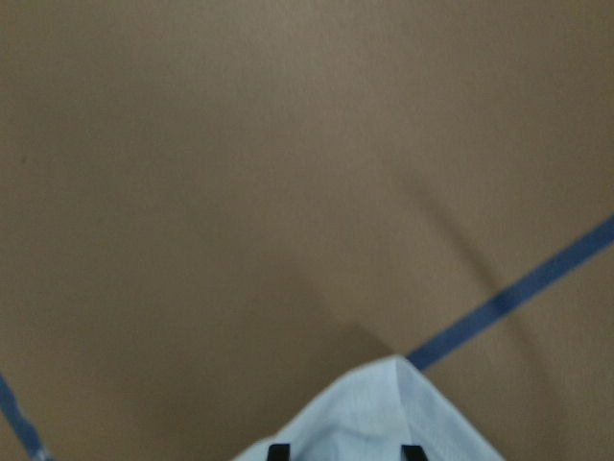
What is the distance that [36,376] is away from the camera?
214mm

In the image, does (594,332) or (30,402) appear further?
(30,402)

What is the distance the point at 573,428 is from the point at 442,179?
0.12 m

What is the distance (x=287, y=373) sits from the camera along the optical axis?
0.669 ft

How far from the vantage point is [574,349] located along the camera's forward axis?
0.19 m

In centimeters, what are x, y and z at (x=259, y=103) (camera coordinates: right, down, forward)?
(-2.3, -5.9, 20.8)

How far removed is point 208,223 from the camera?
210 mm

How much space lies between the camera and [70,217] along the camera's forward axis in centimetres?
21.7

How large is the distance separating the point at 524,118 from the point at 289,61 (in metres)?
0.11

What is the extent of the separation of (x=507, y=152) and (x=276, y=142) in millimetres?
104

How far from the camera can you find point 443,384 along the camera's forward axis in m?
0.20

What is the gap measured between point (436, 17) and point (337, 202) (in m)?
0.10

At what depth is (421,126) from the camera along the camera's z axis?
201 mm

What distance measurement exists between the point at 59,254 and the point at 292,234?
116 mm

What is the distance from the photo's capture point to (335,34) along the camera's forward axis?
0.679 feet

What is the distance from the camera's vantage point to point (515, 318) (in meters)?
0.20

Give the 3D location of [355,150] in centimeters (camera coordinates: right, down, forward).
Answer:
(2.2, -3.6, 20.3)

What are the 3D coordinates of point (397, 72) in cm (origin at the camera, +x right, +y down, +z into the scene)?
(4.1, -7.2, 20.4)

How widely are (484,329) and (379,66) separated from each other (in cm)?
12.8
